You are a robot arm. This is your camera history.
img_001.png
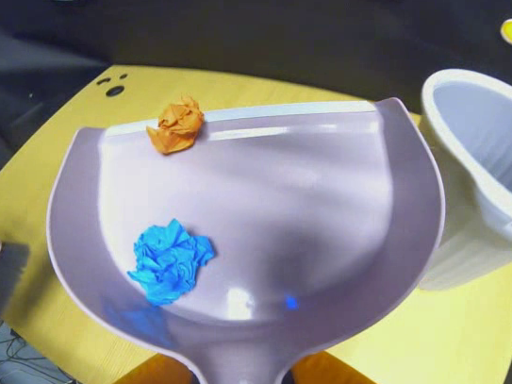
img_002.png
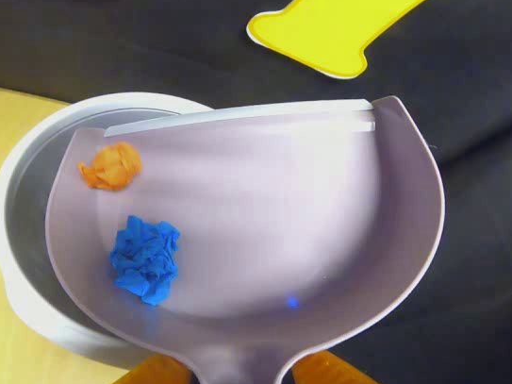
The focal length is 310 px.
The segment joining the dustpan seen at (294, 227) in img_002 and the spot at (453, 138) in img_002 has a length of 44.9 cm.
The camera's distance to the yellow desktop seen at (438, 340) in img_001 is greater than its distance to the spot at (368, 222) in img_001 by 17.4 cm.
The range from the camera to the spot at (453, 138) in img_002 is 44.1 cm.
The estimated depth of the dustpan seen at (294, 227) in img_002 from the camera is 16.2 cm.
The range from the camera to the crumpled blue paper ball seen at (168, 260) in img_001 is 15.5 cm.
